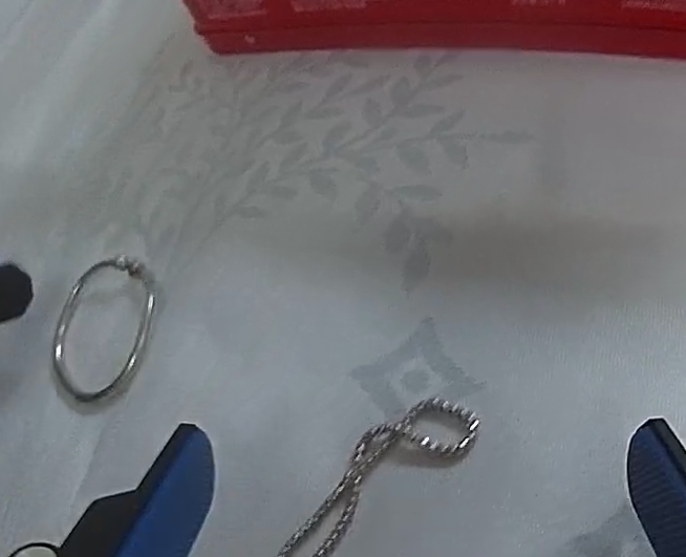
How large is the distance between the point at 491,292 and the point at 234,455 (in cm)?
7.8

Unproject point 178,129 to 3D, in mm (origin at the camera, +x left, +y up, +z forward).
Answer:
(65, 57, 240)

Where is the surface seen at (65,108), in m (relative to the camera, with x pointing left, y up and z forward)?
(0.137, 0.081, 0.287)

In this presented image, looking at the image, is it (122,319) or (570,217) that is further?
(122,319)

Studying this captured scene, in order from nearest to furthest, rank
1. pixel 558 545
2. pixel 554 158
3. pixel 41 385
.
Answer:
pixel 558 545, pixel 554 158, pixel 41 385

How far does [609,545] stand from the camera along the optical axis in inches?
4.59

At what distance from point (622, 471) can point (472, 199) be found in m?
0.084

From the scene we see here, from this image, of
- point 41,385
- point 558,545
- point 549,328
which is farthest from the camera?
point 41,385

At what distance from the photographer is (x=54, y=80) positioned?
0.310 meters

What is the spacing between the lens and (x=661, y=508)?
89 mm

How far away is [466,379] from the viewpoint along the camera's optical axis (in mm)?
148

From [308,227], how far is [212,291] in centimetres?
3.5

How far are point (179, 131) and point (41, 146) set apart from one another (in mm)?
89

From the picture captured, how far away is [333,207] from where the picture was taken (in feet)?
0.625

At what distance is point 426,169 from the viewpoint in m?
0.185

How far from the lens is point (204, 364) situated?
17.8 cm

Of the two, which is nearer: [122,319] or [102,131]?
[122,319]

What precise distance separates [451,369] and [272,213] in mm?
78

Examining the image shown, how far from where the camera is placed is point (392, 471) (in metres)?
0.143

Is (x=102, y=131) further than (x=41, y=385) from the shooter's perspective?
Yes

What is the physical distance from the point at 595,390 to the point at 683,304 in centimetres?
3.0

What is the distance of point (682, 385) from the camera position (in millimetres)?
127

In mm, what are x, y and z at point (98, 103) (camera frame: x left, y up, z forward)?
(115, 79, 276)
